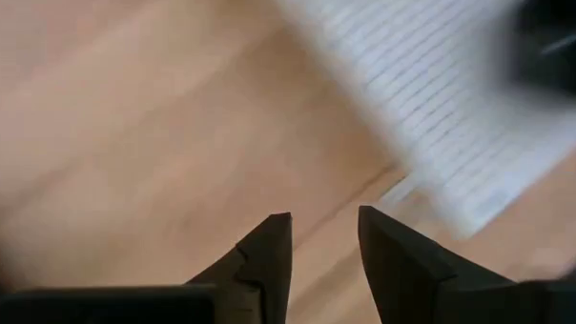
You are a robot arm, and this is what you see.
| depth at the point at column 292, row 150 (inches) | 12.8 |
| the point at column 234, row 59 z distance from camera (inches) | 12.6 |
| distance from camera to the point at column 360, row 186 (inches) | 13.1 |
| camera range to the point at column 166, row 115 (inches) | 12.1 |
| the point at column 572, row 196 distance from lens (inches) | 14.8 |
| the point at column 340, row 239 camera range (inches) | 13.0 |
